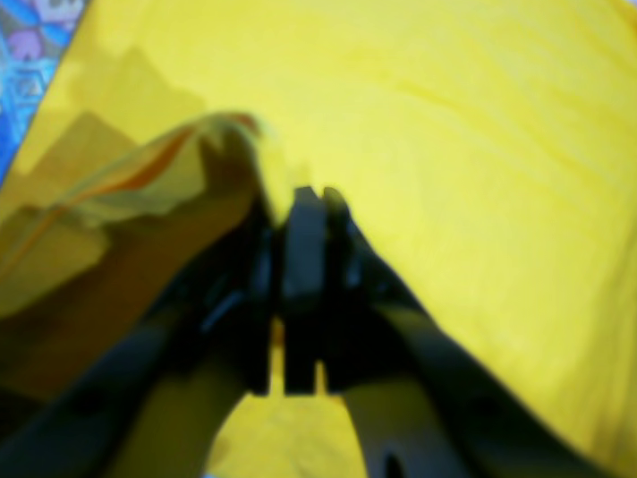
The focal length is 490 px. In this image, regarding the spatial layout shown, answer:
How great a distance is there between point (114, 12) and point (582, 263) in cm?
33.6

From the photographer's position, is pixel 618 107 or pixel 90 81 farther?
pixel 618 107

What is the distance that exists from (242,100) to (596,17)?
0.34m

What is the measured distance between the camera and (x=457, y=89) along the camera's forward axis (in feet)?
0.98

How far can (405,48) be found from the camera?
27.5 centimetres

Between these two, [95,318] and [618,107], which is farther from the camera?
[618,107]

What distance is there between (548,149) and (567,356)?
0.14 metres

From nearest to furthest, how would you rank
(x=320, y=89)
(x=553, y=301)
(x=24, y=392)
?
(x=24, y=392), (x=320, y=89), (x=553, y=301)

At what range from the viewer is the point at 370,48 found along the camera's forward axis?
26.1 centimetres

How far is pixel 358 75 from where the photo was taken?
0.26 m

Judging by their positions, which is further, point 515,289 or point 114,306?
point 515,289

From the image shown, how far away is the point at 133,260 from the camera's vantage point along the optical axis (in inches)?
6.58

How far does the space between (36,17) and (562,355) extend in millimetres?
351

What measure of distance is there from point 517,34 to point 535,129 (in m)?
0.07

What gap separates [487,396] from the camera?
0.218ft

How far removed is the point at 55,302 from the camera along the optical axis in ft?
0.51

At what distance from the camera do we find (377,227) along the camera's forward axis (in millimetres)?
251

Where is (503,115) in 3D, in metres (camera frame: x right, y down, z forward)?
(0.119, -0.079, 0.321)

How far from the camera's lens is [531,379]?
31.4cm

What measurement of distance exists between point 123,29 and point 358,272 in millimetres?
155

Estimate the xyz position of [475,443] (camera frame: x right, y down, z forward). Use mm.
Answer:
(19, 25, 59)

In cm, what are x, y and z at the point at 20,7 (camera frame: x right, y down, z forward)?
(-10.6, -8.2, 16.9)

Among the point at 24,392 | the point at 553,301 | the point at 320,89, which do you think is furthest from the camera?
the point at 553,301
